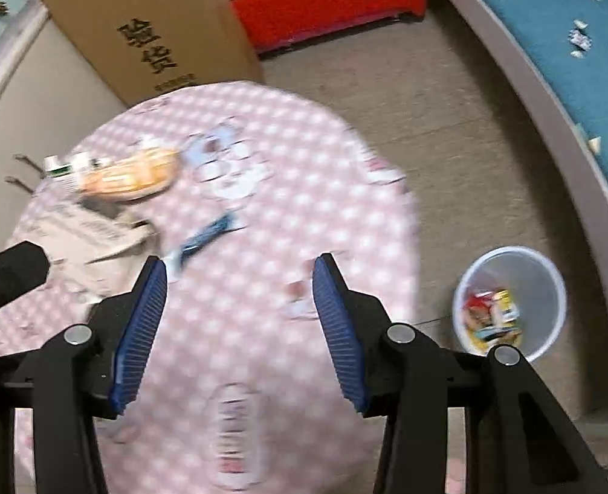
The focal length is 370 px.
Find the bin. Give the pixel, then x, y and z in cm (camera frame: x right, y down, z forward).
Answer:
[543,281], at (52.2, 10.2, 69.0)

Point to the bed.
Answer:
(601, 51)

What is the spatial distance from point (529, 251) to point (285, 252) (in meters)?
0.602

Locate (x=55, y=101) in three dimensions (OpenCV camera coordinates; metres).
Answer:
(-0.697, -0.389, 0.820)

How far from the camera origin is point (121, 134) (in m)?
0.471

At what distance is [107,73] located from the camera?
1006 millimetres

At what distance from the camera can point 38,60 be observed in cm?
74.5

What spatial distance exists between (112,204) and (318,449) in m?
0.331

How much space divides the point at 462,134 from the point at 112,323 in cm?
123.9

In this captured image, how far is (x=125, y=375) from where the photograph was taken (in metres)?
0.069

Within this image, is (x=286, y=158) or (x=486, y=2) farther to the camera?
(x=486, y=2)

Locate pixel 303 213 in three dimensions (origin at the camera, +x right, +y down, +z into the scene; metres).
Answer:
(-0.001, -0.031, 0.349)

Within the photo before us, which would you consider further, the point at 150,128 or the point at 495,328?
the point at 495,328

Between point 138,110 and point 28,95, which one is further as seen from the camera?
point 28,95

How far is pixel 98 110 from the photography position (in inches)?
40.12

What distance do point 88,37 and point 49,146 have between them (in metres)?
0.380

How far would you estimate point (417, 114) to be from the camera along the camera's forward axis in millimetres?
1191

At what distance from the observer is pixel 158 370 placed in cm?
32.2

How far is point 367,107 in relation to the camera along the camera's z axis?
1.257m
